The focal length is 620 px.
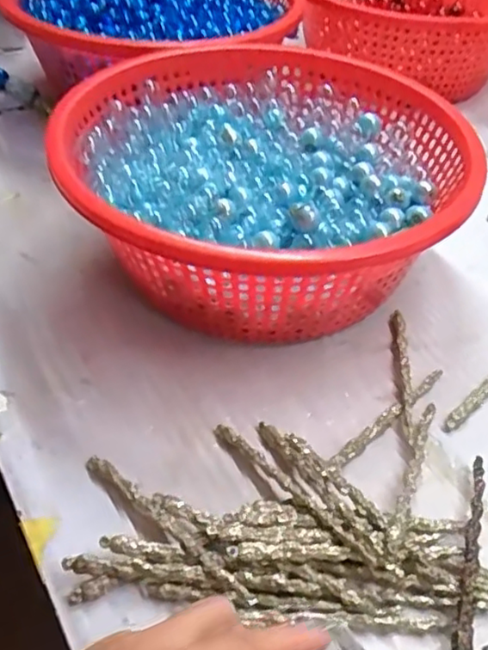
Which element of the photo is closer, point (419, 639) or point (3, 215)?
point (419, 639)

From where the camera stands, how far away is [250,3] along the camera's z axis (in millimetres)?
826

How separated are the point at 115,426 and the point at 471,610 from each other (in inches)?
10.96

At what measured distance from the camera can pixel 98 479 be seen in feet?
1.445

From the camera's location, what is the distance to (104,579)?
1.261 feet

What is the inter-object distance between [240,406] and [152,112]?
304 millimetres

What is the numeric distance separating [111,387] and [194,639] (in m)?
0.256

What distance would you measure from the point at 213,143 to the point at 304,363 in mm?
237

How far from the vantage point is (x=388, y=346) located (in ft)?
1.770

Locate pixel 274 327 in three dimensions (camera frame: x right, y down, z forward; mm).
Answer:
(25, 2, 510)

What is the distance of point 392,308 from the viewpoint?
1.872ft

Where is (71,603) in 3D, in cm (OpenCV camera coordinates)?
(-10.5, 16.9, 38.1)

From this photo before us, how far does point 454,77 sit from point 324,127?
30.5 centimetres

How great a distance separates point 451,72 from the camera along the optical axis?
829mm

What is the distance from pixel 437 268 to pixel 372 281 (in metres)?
0.168

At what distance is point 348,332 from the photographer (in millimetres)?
547

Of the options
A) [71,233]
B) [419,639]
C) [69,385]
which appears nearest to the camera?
[419,639]

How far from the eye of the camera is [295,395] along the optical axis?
0.498m

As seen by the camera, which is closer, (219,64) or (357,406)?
(357,406)

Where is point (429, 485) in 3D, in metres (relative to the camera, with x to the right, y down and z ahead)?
(0.136, 0.117, 0.443)

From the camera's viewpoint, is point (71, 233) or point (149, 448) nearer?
point (149, 448)

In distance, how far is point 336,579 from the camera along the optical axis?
38.3 centimetres

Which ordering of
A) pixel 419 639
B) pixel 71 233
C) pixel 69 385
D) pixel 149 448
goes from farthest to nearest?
pixel 71 233
pixel 69 385
pixel 149 448
pixel 419 639
